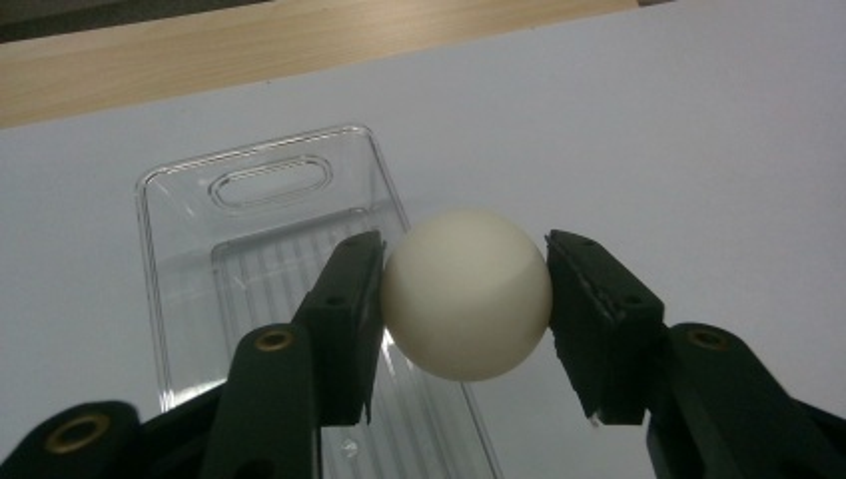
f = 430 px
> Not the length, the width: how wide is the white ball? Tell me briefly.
The estimated width of the white ball is 0.036 metres.
